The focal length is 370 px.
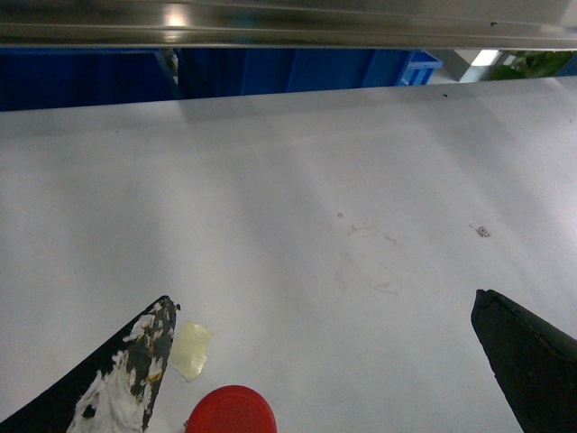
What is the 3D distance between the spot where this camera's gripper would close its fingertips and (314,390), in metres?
0.156

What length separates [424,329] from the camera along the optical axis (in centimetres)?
27.8

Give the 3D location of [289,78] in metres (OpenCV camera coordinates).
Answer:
(-0.011, -0.271, 0.657)

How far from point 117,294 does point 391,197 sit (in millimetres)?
251

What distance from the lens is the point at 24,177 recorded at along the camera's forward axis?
0.267 m

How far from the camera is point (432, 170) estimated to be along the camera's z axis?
0.405 m

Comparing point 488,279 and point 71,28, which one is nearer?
point 71,28

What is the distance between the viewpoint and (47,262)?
23.6 centimetres

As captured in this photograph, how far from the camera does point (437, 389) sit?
0.254 metres

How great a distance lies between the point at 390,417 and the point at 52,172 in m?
0.298

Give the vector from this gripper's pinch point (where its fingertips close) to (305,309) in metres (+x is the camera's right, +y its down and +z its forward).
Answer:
(-0.002, 0.036, 0.161)

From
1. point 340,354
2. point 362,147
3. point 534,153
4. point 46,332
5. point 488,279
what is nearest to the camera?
point 46,332

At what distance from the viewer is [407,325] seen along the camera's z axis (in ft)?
0.907

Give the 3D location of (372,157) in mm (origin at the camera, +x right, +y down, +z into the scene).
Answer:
(81, -75, 387)

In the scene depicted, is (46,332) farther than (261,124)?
No

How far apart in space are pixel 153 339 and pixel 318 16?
0.305 m

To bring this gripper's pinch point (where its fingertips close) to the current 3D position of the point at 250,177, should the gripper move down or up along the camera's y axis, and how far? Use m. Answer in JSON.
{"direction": "up", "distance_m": 0.067}

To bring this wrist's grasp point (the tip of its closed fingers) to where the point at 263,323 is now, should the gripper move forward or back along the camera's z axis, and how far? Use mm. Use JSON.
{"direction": "forward", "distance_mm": 148}

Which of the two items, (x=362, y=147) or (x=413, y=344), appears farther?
(x=362, y=147)

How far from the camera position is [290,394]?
0.228 meters

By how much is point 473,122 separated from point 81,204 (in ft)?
1.602

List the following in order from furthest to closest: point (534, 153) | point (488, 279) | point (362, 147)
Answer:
point (534, 153) → point (362, 147) → point (488, 279)

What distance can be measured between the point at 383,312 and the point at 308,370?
75 millimetres

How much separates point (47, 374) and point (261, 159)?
0.227m

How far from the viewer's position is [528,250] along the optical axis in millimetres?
369

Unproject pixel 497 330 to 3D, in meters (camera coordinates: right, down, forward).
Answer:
(0.053, 0.027, 0.096)

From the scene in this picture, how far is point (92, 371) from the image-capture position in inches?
2.80
